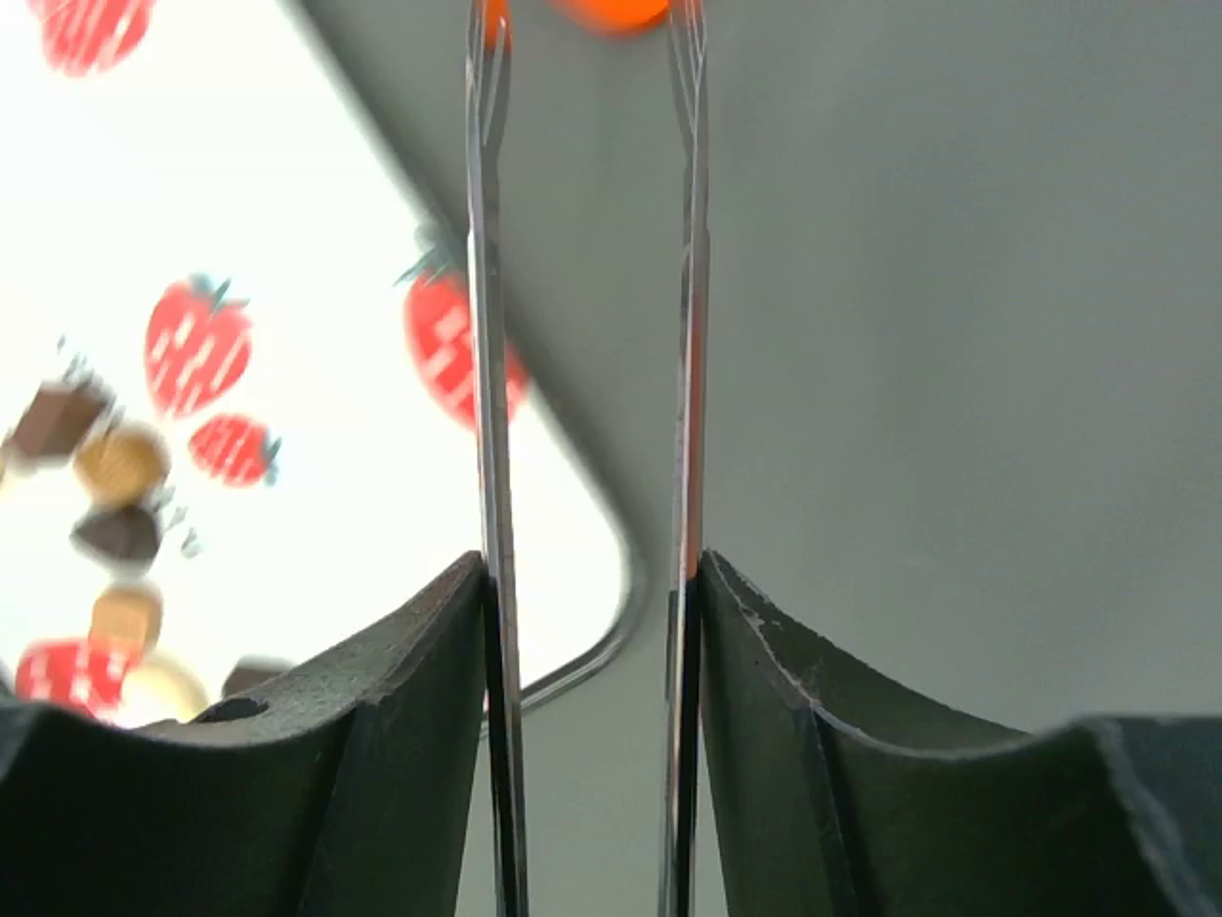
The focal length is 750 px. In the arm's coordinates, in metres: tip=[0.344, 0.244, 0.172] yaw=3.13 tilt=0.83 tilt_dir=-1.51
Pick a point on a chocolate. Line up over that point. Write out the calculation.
Chocolate: at (111, 520)
Spot straight below the gripper: (626, 499)
Error right in the image ≈ -0.210 m
Error up in the image ≈ -0.011 m
Image right, in the arm's axes = (cos(yaw), sin(yaw)) = (cos(3.13), sin(3.13)) = (-1.000, 0.012)
Image up, in the arm's axes = (-sin(yaw), cos(yaw)) = (-0.012, -1.000)
Move = error right × image right + error up × image up = -0.210 × (-1.000, 0.012) + (-0.011) × (-0.012, -1.000) = (0.210, 0.008) m
New position = tip + move = (0.344, 0.244) + (0.210, 0.008) = (0.554, 0.252) m
Length of the move = √(0.210² + 0.008²) = 0.210 m
Lined up before the move (within 0.02 m)? 0.210 ≥ 0.02, so no
